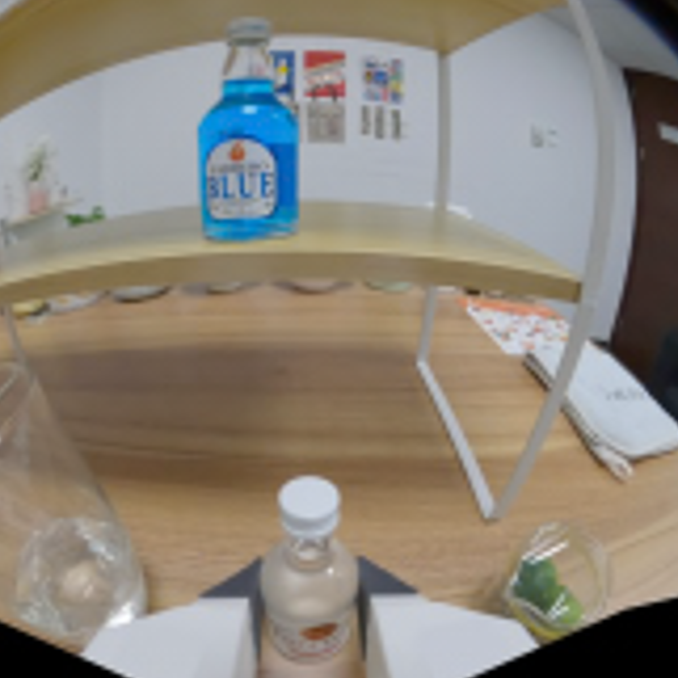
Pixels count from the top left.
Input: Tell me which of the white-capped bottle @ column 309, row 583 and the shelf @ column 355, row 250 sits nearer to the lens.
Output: The white-capped bottle.
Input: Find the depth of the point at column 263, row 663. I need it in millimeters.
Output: 117 millimeters.
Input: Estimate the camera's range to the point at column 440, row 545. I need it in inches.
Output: 7.4 inches.
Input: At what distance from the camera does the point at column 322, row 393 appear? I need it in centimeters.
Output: 32.0 centimeters.
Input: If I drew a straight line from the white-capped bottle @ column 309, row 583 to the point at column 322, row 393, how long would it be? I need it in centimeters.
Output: 23.1 centimeters.
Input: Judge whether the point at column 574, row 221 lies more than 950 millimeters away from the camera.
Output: Yes.
